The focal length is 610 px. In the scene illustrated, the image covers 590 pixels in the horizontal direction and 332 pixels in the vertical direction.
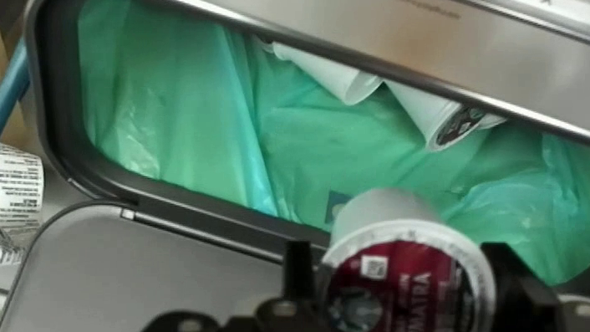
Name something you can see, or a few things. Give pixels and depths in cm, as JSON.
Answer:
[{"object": "Sumatra coffee pod", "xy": [403, 314], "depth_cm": 15.5}]

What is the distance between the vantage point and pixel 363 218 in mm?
160

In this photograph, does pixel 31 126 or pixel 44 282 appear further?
pixel 31 126

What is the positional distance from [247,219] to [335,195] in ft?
0.157

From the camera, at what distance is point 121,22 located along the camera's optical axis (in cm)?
25.1

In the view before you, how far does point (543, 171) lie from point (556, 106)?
11.4 centimetres

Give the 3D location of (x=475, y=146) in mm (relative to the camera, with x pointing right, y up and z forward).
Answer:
(93, 9, 320)

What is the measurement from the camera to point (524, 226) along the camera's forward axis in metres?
0.299

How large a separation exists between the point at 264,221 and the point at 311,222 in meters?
0.023

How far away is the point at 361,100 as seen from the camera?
0.318m

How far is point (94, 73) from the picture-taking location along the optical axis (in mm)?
237

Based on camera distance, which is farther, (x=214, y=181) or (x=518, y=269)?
(x=214, y=181)

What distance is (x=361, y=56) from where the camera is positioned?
0.189 m

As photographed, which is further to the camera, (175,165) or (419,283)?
(175,165)

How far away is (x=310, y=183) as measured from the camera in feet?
0.960

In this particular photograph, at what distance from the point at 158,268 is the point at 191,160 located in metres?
0.051

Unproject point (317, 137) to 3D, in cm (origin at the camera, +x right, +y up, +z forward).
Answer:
(1.1, 1.4, 30.5)

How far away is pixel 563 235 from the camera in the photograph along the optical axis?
0.941 ft
